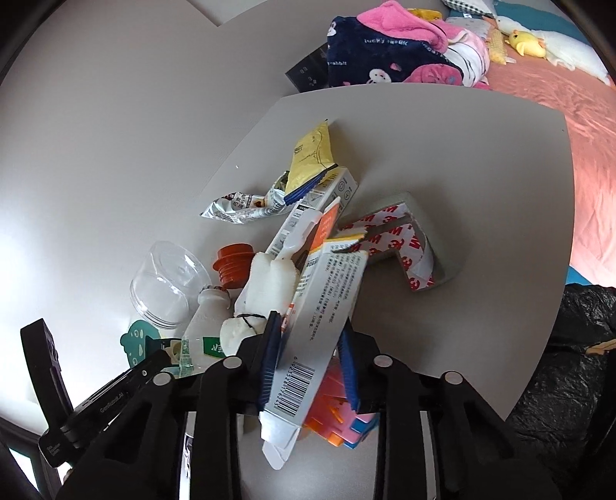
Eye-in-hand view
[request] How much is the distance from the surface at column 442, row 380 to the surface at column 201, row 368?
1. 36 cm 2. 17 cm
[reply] 2
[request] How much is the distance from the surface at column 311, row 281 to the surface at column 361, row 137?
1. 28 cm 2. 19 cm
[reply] 2
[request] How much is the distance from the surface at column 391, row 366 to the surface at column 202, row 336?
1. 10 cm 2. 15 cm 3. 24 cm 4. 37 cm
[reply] 2
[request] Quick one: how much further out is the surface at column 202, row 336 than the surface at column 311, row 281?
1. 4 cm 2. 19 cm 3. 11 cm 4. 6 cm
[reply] 4
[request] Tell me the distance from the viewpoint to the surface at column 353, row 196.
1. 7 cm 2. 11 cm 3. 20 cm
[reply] 3
